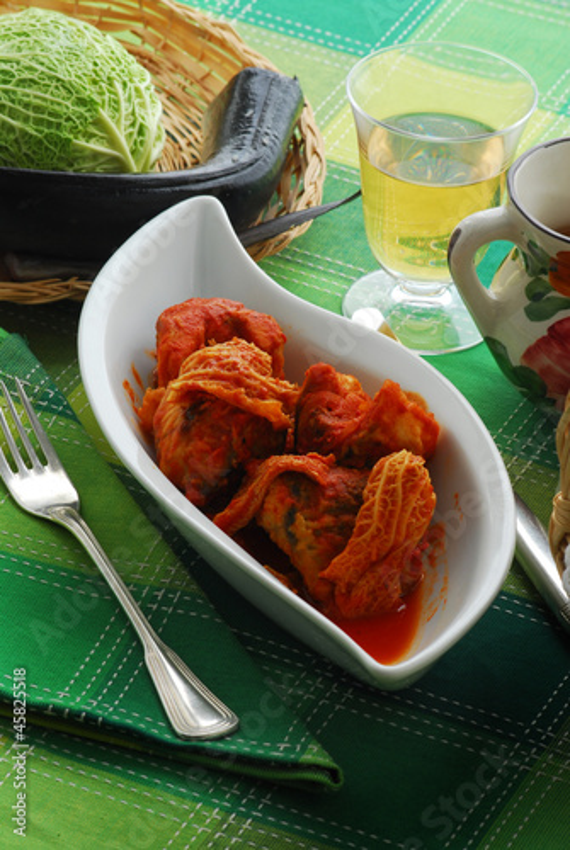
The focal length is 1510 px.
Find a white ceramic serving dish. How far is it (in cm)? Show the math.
Position in the image: (313, 337)
Edges: (116, 252), (484, 609)
Apparent span = √((484 − 116)² + (609 − 252)²) = 513 px
Real span ≈ 18.8 cm
Depth = focal length × real span / apparent span = 1510 × 18.8 / 513 = 55.3 cm
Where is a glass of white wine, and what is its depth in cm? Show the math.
Position in the image: (429, 175)
Edges: (405, 342), (450, 43)
Apparent span = √((450 − 405)² + (342 − 43)²) = 302 px
Real span ≈ 13.4 cm
Depth = focal length × real span / apparent span = 1510 × 13.4 / 302 = 67.0 cm
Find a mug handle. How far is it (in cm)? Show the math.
Position in the image: (465, 262)
Edges: (482, 334), (484, 209)
Apparent span = √((484 − 482)² + (334 − 209)²) = 125 px
Real span ≈ 4.9 cm
Depth = focal length × real span / apparent span = 1510 × 4.9 / 125 = 59.2 cm
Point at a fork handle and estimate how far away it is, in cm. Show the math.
Position in the image: (157, 653)
Edges: (62, 505), (215, 736)
Apparent span = √((215 − 62)² + (736 − 505)²) = 277 px
Real span ≈ 9.4 cm
Depth = focal length × real span / apparent span = 1510 × 9.4 / 277 = 51.2 cm
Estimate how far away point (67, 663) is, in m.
0.53
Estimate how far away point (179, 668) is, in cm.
52.0
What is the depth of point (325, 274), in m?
0.71
